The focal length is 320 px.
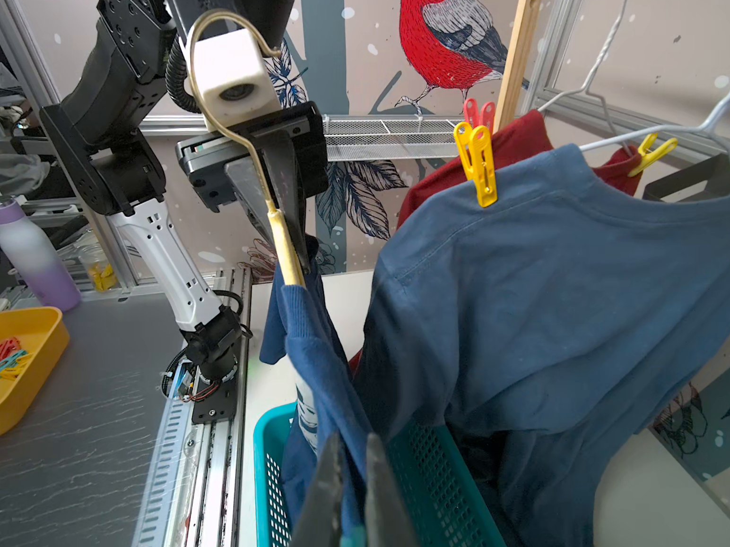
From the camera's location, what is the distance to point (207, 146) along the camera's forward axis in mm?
201

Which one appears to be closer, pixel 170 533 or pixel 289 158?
pixel 289 158

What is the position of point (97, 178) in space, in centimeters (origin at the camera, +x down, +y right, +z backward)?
(-11.5, -34.6, -39.2)

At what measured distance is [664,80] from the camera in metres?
0.559

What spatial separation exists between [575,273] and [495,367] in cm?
11.7

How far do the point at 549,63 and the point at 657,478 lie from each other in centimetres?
77.5

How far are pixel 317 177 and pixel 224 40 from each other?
0.126 metres

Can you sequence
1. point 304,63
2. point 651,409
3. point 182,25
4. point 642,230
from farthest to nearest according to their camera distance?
point 304,63, point 651,409, point 642,230, point 182,25

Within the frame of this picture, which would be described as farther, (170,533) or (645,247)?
(170,533)

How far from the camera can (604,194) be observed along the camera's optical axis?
250 mm

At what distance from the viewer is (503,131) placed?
0.998ft

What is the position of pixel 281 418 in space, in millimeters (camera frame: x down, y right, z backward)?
(198, -124, -463)

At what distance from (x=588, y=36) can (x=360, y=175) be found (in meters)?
0.533

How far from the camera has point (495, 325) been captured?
0.318m

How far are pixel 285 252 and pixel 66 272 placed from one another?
81.3 centimetres

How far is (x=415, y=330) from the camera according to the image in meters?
0.276

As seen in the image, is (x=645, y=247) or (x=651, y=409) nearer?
(x=645, y=247)

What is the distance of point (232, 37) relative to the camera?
138mm

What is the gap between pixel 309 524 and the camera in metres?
0.066

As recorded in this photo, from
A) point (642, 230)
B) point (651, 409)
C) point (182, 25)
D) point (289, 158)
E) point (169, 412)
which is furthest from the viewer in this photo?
point (169, 412)

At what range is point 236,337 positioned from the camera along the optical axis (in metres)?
0.569

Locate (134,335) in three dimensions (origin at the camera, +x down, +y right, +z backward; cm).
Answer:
(12.7, -50.7, -67.2)

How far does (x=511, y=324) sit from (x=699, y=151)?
44.7 cm
